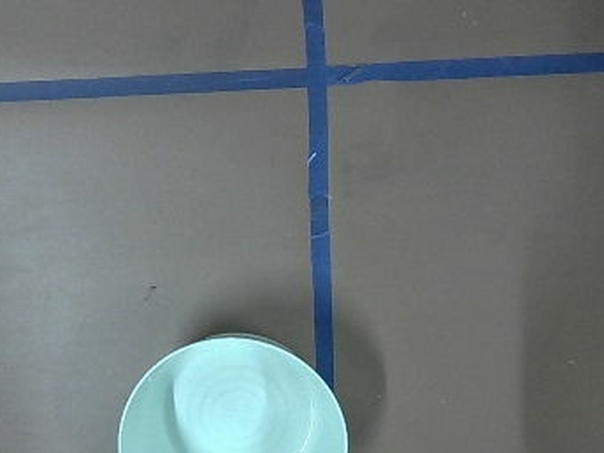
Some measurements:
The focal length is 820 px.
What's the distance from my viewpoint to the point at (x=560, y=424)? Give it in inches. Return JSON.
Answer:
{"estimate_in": 18.3}
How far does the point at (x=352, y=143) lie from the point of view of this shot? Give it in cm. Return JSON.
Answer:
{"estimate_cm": 43.6}
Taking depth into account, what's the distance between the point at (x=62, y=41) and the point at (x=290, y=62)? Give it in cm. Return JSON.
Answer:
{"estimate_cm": 11.9}
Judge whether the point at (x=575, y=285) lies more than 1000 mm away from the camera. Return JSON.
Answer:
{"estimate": false}
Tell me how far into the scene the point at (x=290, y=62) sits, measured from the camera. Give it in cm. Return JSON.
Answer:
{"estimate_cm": 42.8}
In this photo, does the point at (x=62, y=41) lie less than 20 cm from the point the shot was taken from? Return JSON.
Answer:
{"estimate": false}
